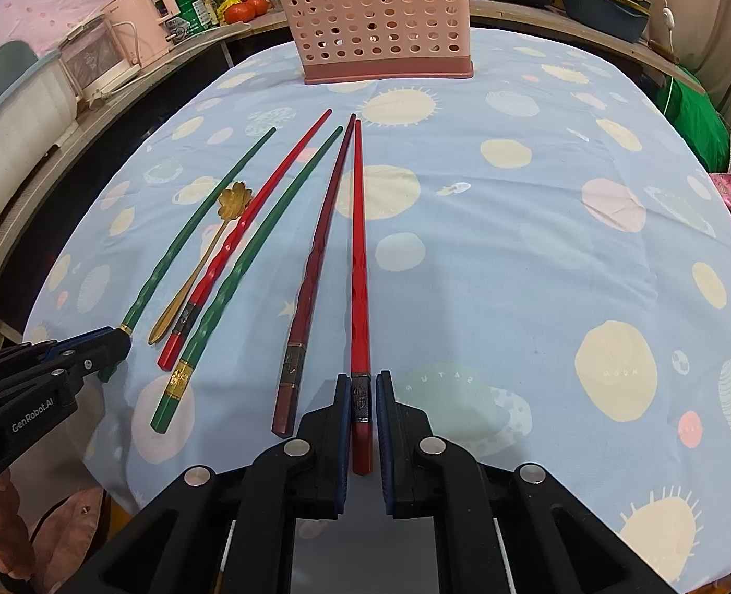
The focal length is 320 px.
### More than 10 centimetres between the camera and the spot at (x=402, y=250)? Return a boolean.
True

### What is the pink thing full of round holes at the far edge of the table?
A plastic basket

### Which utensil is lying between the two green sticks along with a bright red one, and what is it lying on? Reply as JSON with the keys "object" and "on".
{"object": "gold spoon with a flower-shaped end", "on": "light blue patterned tablecloth"}

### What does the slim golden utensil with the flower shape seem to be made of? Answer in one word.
Metal

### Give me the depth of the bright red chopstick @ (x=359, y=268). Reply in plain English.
The depth is 15.4 centimetres.

